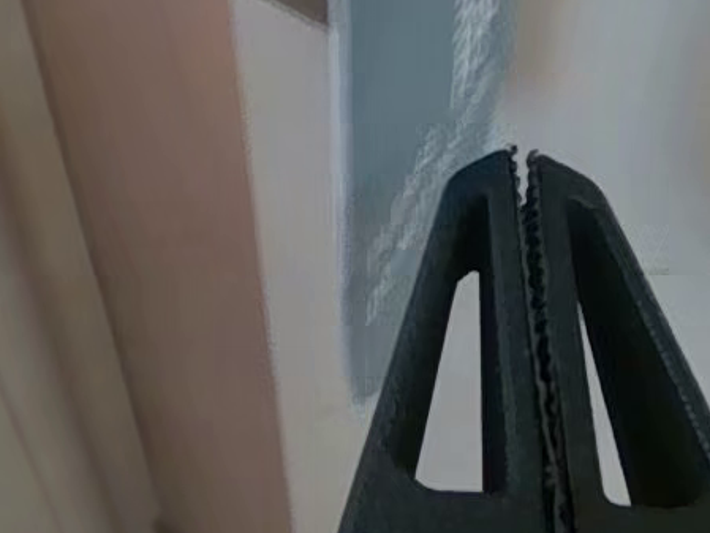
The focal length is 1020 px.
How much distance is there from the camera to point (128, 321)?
82.5 cm

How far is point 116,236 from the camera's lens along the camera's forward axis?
75.2 centimetres

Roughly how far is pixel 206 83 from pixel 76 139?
8.56 inches

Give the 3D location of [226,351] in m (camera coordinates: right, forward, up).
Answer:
(-0.086, 0.703, -0.057)

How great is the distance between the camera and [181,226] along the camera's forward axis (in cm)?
65.3

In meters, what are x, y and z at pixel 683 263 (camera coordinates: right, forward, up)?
(0.081, 0.248, 0.001)

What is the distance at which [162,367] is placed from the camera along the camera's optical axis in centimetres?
82.2

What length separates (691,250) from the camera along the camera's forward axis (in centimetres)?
24.5

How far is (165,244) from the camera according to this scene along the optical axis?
0.684m

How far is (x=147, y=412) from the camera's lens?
0.915 metres

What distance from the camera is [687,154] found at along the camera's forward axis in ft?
0.758

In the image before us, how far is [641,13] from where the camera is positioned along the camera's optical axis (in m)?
0.220

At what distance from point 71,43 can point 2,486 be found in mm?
380

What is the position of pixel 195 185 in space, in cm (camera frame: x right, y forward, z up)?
(-9.3, 60.3, 4.8)

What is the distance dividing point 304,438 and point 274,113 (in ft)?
0.624
